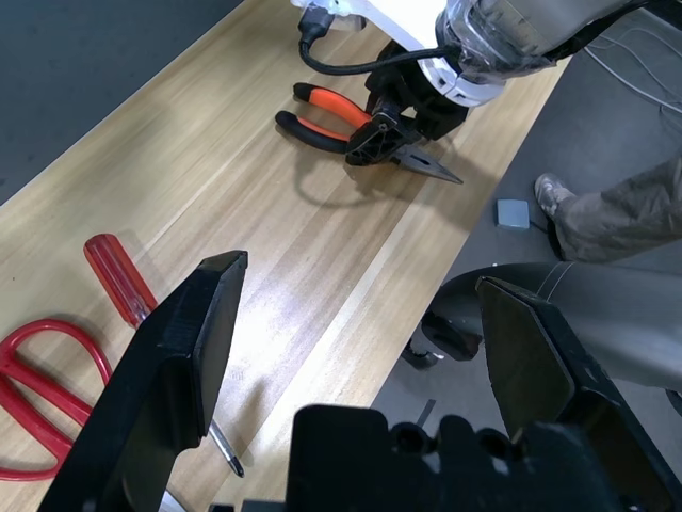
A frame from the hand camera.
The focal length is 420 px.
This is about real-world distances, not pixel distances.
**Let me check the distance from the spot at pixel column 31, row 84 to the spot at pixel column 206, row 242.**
approximately 14.1 cm

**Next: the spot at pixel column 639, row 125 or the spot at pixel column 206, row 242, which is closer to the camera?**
the spot at pixel column 206, row 242

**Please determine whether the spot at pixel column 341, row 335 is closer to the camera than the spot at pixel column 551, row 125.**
yes

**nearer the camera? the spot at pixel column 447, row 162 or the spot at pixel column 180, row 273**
the spot at pixel column 180, row 273

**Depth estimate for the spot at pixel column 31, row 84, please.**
approximately 25.0 cm

